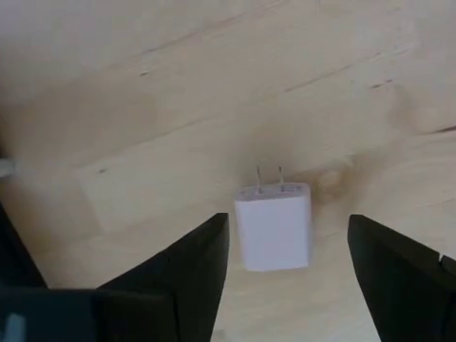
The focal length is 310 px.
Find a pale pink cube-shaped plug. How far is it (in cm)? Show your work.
Position in the image: (275, 226)
Edges: (272, 183), (272, 270)
Size in the image = 270 - 183 = 87 px
Real size ~ 4.9 cm
Distance = focal length * real size / size in the image = 310 * 4.9 / 87 = 17.5 cm
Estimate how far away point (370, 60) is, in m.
0.172
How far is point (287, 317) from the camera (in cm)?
20.8
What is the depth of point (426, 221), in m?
0.193
